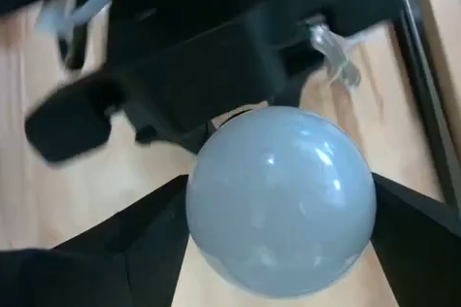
Query: lateral delta fingertips to the pale frosted lightbulb
(in metres) Return JSON. Positive means right.
Result: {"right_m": -0.004}
